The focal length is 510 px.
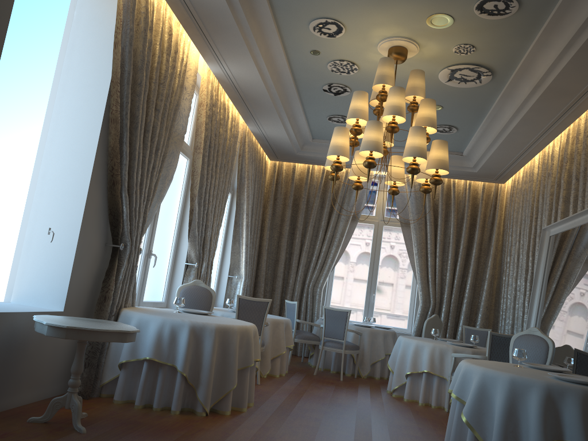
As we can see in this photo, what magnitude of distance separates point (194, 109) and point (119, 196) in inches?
121

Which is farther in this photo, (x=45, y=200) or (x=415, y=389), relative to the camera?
(x=415, y=389)

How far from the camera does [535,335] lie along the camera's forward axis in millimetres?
5547

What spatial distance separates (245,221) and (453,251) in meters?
4.28

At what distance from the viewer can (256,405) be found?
5.42 metres

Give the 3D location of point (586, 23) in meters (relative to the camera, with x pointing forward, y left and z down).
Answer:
(4.83, -2.77, -1.87)

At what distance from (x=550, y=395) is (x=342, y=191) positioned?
24.2ft

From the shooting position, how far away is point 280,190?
444 inches

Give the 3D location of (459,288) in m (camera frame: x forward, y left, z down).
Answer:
(10.21, -3.31, 1.36)

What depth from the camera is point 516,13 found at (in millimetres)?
5169

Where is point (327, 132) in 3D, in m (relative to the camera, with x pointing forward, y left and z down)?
(9.67, -0.64, -1.66)

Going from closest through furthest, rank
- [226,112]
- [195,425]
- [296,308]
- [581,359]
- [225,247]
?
[195,425]
[581,359]
[226,112]
[296,308]
[225,247]

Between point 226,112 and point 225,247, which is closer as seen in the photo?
point 226,112

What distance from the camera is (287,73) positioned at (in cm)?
720

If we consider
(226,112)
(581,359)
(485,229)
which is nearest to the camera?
(581,359)

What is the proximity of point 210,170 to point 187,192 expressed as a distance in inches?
19.7

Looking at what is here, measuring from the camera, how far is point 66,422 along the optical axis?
3.89m

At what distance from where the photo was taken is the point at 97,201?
16.2 ft

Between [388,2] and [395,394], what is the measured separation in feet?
16.8

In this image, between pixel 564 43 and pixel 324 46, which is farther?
pixel 324 46

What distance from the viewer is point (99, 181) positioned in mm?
4929

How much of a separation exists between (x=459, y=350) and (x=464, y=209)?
179 inches

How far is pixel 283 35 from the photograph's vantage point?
6265 millimetres
